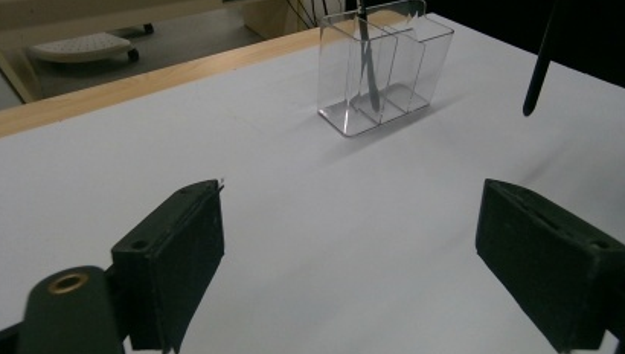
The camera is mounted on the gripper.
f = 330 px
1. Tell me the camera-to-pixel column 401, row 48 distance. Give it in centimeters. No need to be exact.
29
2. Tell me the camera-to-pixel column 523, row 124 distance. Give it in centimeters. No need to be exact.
36
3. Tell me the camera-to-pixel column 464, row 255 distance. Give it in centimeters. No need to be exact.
24
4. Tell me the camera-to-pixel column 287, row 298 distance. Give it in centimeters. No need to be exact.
22
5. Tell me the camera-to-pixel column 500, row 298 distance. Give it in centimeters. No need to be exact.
22
